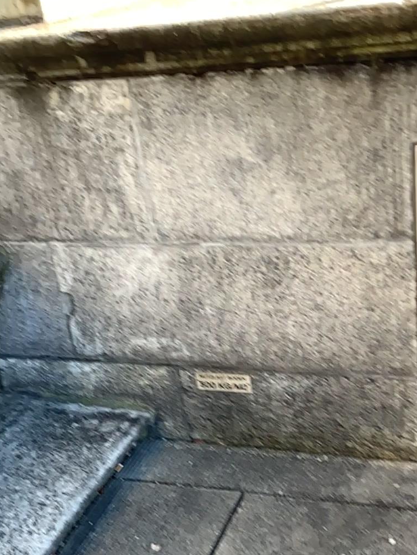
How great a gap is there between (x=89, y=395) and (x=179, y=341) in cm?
41

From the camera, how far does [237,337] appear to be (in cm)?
256

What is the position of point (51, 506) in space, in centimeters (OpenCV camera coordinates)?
(-44, 64, 239)

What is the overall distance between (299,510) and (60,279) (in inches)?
40.0

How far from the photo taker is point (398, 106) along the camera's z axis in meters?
2.11

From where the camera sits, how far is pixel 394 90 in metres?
2.09

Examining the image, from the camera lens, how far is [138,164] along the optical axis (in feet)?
8.04

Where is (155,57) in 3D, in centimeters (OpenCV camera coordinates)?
(-13, -55, 223)

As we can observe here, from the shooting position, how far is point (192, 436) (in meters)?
2.75

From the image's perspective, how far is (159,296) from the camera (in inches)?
103

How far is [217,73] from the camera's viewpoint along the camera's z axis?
2.23 metres

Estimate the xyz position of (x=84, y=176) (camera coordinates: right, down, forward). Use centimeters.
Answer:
(-35, -29, 253)

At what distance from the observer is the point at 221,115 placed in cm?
230

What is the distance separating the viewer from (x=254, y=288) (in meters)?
2.47
